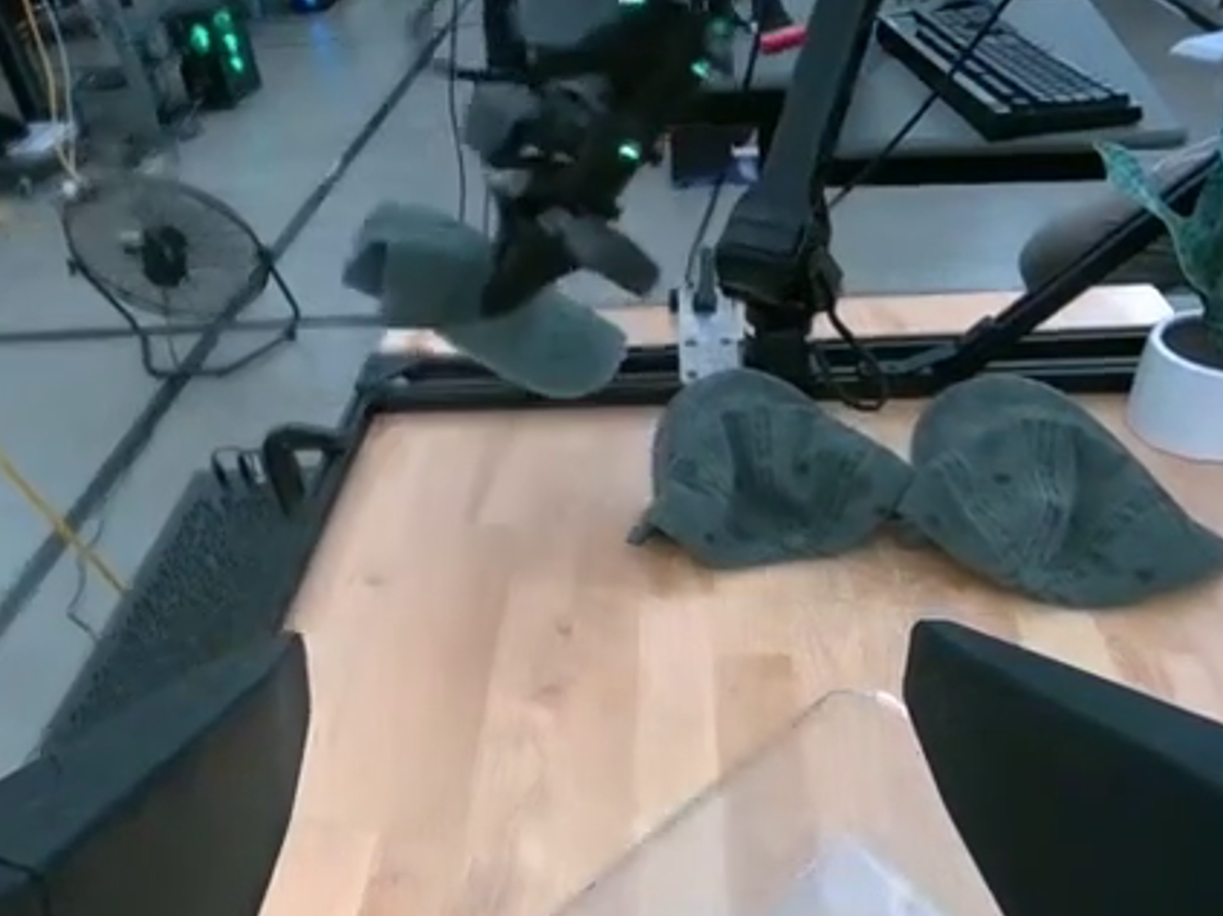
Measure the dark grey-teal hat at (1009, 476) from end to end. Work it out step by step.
True size ~ 19.5 cm
Edges: (927, 414), (1163, 591)
Size in the image = sqrt((1163 - 927)**2 + (591 - 414)**2) = 295 px
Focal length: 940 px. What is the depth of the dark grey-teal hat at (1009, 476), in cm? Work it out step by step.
Distance from the camera = focal length * true size / size in the image = 940 * 19.5 / 295 = 62.1 cm
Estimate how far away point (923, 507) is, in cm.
62.3
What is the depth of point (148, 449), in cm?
254.1
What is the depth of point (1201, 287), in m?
0.65
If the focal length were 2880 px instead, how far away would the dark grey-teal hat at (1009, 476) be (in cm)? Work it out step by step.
Distance from the camera = focal length * true size / size in the image = 2880 * 19.5 / 295 = 190.4 cm
